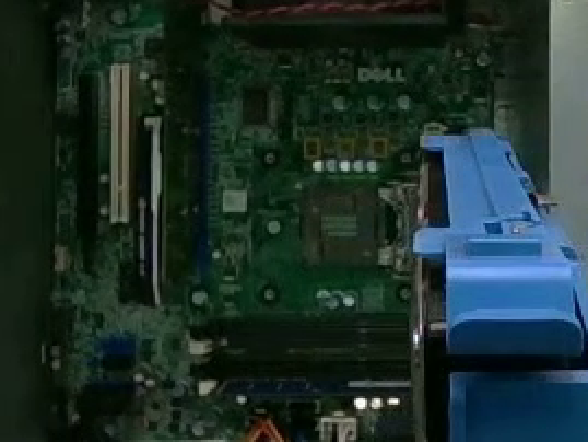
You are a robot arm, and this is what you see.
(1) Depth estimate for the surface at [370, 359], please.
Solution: The camera is 48.5 centimetres from the surface at [370, 359].
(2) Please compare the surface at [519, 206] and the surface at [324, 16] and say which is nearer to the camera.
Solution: The closer one is the surface at [519, 206].
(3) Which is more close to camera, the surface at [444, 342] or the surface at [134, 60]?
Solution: The surface at [444, 342] is closest.
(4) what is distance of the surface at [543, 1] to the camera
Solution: The camera is 34.2 centimetres from the surface at [543, 1].
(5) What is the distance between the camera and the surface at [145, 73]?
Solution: That's 48.2 centimetres.
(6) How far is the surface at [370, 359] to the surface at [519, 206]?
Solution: About 34.3 centimetres apart.
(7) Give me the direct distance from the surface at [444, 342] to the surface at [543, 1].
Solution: Around 26.3 centimetres, point to point.
